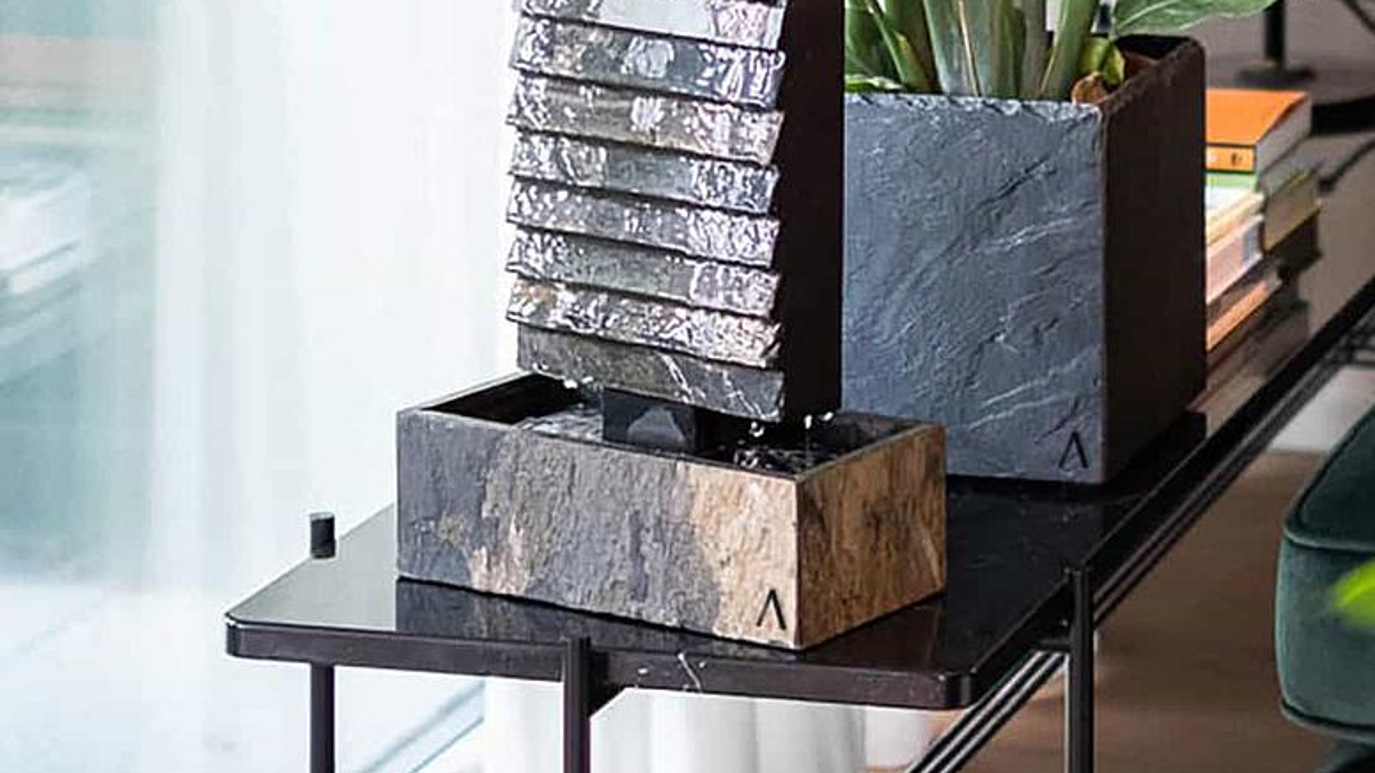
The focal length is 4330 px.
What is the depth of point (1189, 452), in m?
2.347
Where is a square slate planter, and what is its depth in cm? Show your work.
Position in the image: (1030, 268)
Edge pixels: (971, 476), (1131, 43)
Size in pixels = √((1131 − 971)² + (476 − 43)²) = 462 px
Real size ≈ 24.4 cm
Distance = focal length × real size ÷ size in pixels = 4330 × 24.4 ÷ 462 = 228.7 cm
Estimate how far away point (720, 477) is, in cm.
204.6
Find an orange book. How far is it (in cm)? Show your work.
Position in the image: (1251, 128)
Edge pixels: (1204, 140), (1308, 112)
Size in pixels = √((1308 − 1204)² + (140 − 112)²) = 108 px
Real size ≈ 7.2 cm
Distance = focal length × real size ÷ size in pixels = 4330 × 7.2 ÷ 108 = 288.7 cm
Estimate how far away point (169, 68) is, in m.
2.491
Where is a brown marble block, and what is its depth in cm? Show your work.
Position in the image: (670, 518)
Edge pixels: (403, 491), (941, 545)
Size in pixels = √((941 − 403)² + (545 − 491)²) = 541 px
Real size ≈ 26.1 cm
Distance = focal length × real size ÷ size in pixels = 4330 × 26.1 ÷ 541 = 208.9 cm
